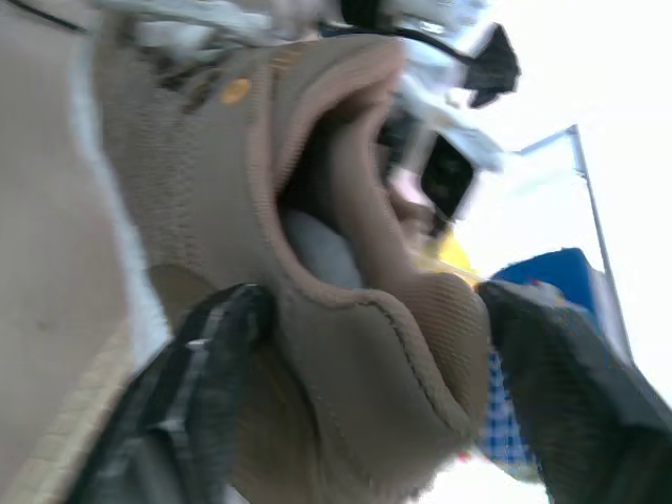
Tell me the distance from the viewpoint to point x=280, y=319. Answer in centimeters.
About 9.7 centimeters
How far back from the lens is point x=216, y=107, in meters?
About 0.113 meters
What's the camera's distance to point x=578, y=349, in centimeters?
About 6.9 centimeters
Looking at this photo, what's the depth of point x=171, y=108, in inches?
About 5.1 inches
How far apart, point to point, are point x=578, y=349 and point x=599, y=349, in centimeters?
About 0.4 centimeters
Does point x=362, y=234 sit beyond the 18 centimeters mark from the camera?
No
